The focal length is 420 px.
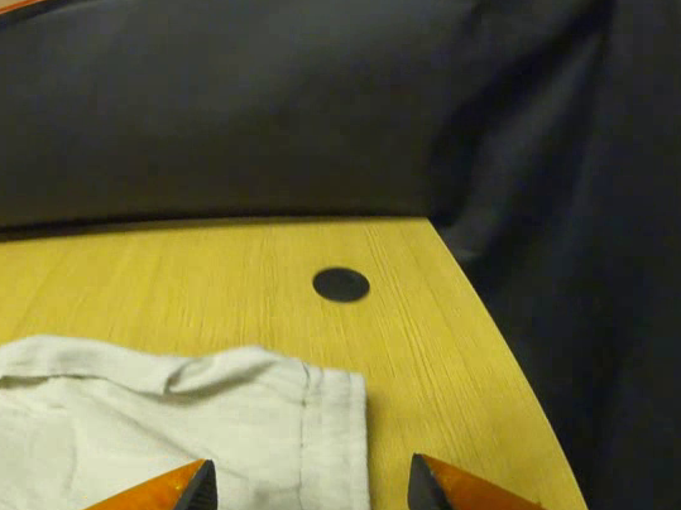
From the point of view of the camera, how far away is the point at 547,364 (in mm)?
515

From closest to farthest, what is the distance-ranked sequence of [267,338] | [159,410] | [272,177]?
[159,410] < [267,338] < [272,177]

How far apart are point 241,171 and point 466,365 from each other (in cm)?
32.2

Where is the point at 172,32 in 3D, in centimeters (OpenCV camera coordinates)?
(-15.9, -25.9, 32.2)

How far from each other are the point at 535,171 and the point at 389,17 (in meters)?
0.282

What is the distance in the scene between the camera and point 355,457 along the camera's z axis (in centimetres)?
19.6

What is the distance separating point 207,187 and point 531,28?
1.451 ft

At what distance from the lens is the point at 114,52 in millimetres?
317

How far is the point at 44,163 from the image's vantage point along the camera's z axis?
1.192 feet

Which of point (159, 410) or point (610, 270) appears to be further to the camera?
point (610, 270)

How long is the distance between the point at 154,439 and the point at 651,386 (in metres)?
0.507

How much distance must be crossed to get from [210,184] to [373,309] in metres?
0.240

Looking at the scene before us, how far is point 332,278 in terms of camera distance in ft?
1.319

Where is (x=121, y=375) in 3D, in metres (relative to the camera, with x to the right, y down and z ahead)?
(-0.133, 0.081, 0.210)

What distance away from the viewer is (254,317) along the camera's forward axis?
342 millimetres

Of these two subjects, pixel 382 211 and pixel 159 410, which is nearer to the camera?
pixel 159 410

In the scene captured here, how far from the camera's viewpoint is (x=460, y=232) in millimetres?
540

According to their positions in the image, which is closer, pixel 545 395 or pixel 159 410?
pixel 159 410

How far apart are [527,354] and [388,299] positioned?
1.041 feet

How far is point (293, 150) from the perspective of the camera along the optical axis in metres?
0.428

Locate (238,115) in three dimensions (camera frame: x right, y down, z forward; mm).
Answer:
(-102, -166, 388)

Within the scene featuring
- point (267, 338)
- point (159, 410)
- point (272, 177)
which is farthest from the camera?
point (272, 177)

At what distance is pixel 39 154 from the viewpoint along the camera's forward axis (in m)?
0.355
